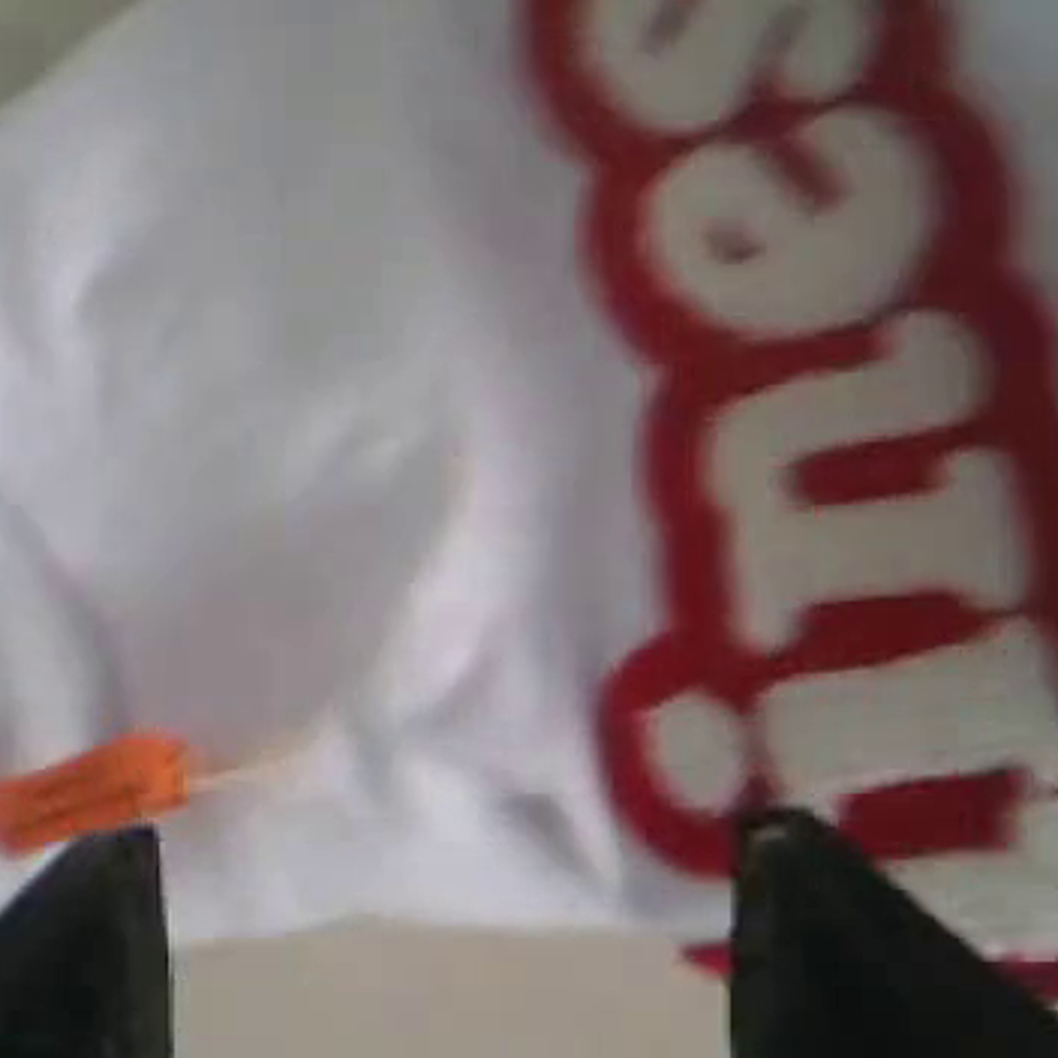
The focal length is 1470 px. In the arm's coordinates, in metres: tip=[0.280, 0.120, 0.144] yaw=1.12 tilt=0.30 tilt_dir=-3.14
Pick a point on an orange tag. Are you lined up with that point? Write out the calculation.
Orange tag: at (88, 788)
Going straight down, the gripper lands at: (534, 658)
Error right in the picture ≈ -0.073 m
Error up in the picture ≈ -0.022 m
Picture right, in the arm's axes = (cos(yaw), sin(yaw)) = (cos(1.12), sin(1.12)) = (0.436, 0.900)
Picture up, in the arm's axes = (-sin(yaw), cos(yaw)) = (-0.900, 0.436)
Move = error right × picture right + error up × picture up = -0.073 × (0.436, 0.900) + (-0.022) × (-0.900, 0.436) = (-0.012, -0.075) m
Goal = tip + move = (0.280, 0.120) + (-0.012, -0.075) = (0.268, 0.045) m
Distance to move = √((-0.012)² + (-0.075)²) = 0.076 m
Lined up (within 0.02 m)? 0.076 ≥ 0.02, so no
